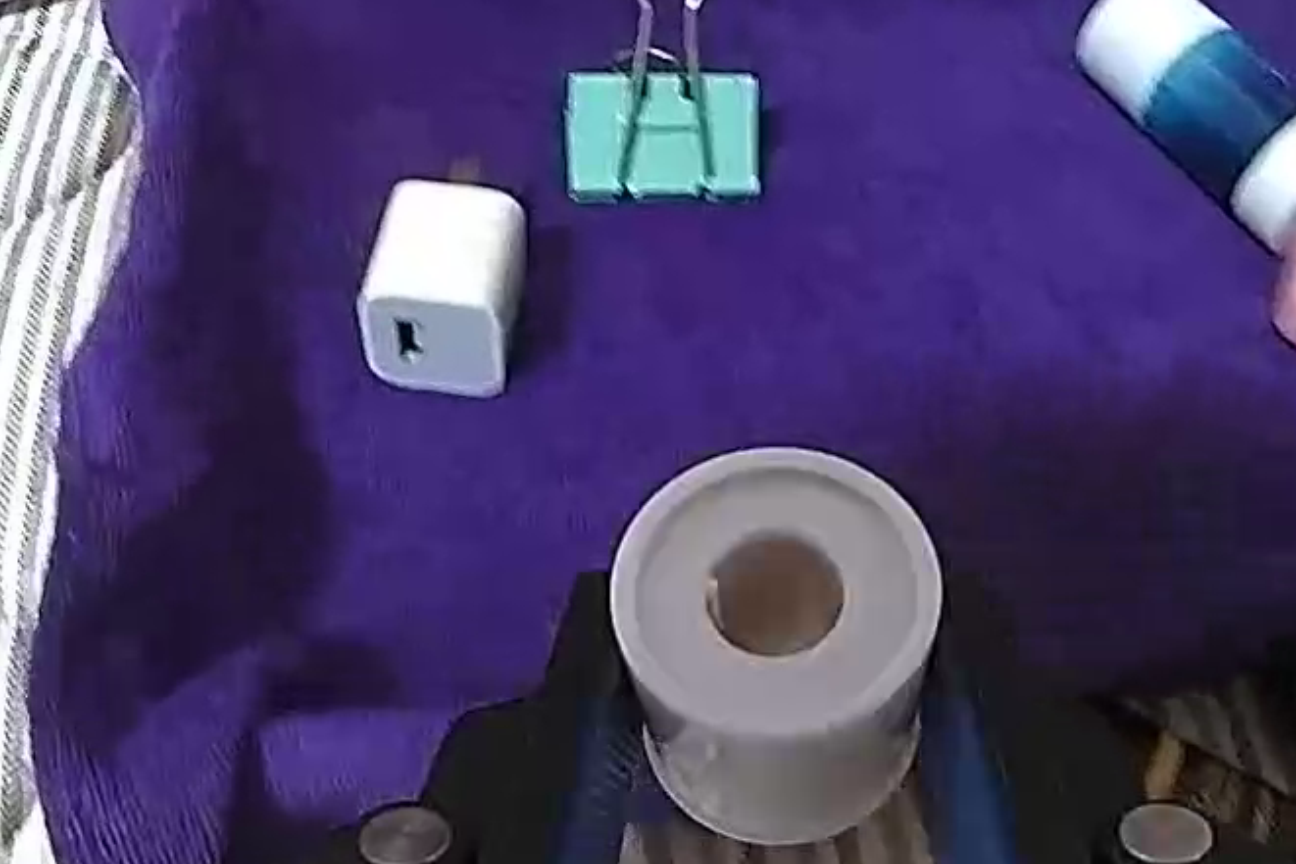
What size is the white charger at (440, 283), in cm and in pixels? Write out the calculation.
Physical size: about 3.9 cm
Endpoints: (427, 391), (454, 183)
Apparent size = sqrt((454 - 427)^2 + (391 - 183)^2) = 210 px
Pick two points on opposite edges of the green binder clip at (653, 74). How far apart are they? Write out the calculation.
Physical size: about 3.9 cm
Endpoints: (573, 74), (749, 74)
Apparent size = 749 - 573 = 176 px
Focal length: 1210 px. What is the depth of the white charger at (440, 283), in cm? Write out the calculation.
Depth = focal length * physical size / apparent size = 1210 * 3.9 / 210 = 22.5 cm
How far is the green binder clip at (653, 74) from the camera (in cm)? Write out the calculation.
Depth = focal length * physical size / apparent size = 1210 * 3.9 / 176 = 26.8 cm
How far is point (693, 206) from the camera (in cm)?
26.4
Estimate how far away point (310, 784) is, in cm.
14.3
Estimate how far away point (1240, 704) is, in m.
0.209
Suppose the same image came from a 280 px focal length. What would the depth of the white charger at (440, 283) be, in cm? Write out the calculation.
Depth = focal length * physical size / apparent size = 280 * 3.9 / 210 = 5.2 cm
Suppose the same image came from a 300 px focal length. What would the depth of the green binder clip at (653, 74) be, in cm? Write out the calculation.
Depth = focal length * physical size / apparent size = 300 * 3.9 / 176 = 6.6 cm
